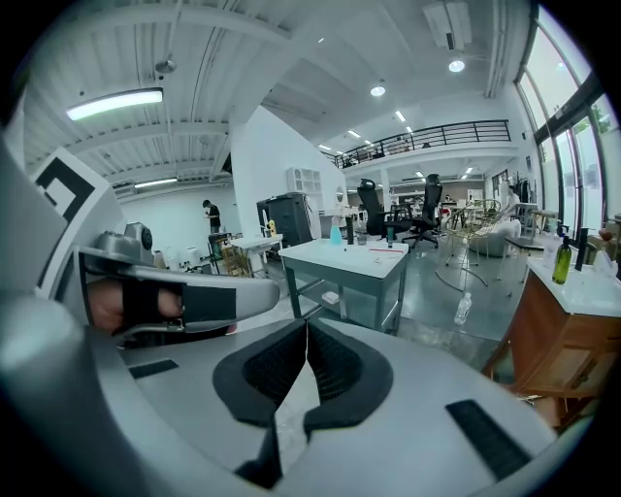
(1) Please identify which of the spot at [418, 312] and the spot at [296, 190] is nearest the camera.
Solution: Between the spot at [296, 190] and the spot at [418, 312], the nearer to the camera turns out to be the spot at [418, 312].
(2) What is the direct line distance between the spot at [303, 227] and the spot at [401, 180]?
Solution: The spot at [401, 180] lies at a distance from the spot at [303, 227] of about 5.69 m.
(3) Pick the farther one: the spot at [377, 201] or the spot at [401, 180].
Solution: Comparing how far the spot at [377, 201] and the spot at [401, 180] are from the camera, the farther is the spot at [401, 180].
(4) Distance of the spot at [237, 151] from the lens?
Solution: As far as I can tell, the spot at [237, 151] is 1.96 m from the camera.
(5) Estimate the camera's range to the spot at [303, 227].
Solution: The depth of the spot at [303, 227] is 2.27 m.
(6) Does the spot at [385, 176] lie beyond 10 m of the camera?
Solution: no
